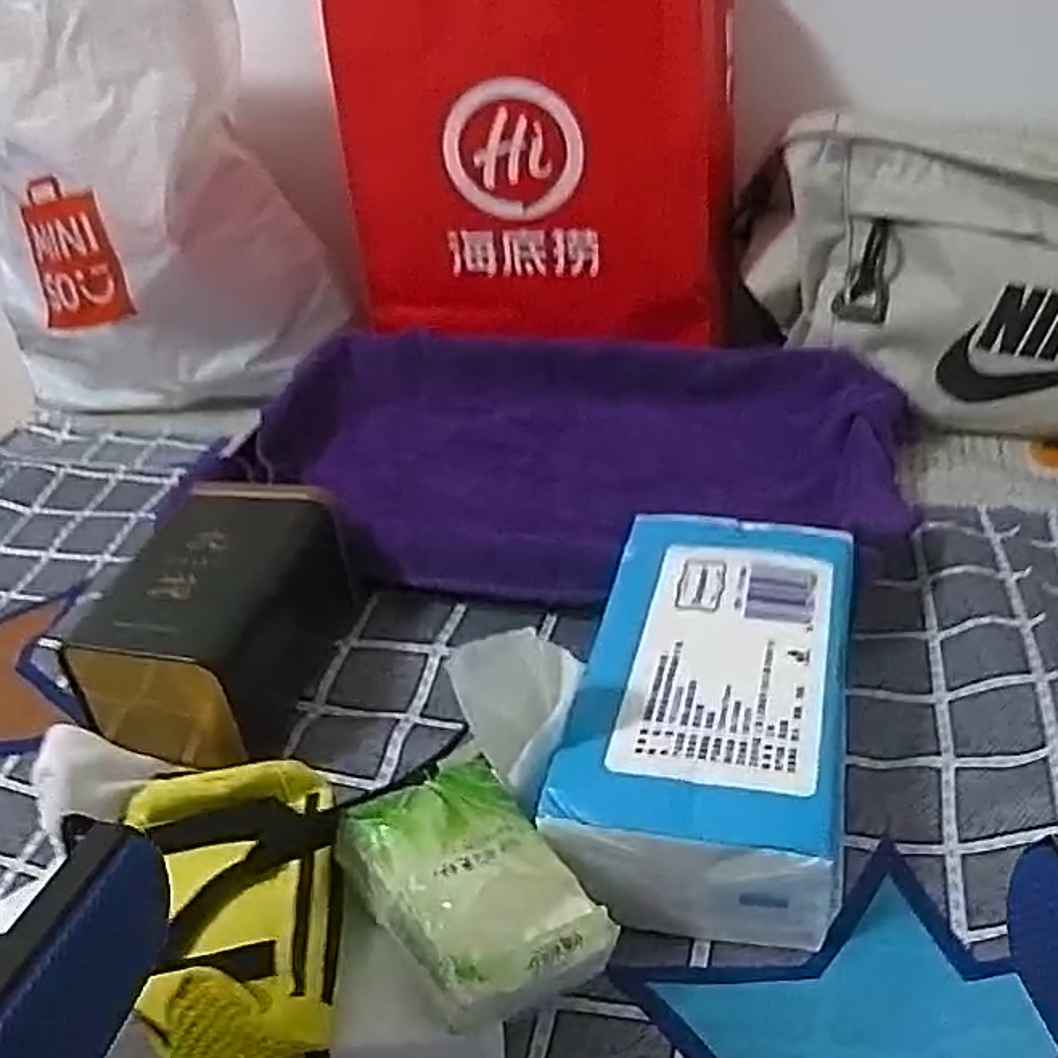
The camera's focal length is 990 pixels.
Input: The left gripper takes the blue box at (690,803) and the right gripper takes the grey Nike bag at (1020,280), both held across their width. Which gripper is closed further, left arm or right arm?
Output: Left arm.
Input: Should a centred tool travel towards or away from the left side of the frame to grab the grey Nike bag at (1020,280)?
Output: Away from.
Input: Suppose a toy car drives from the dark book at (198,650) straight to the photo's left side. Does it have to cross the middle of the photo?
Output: No.
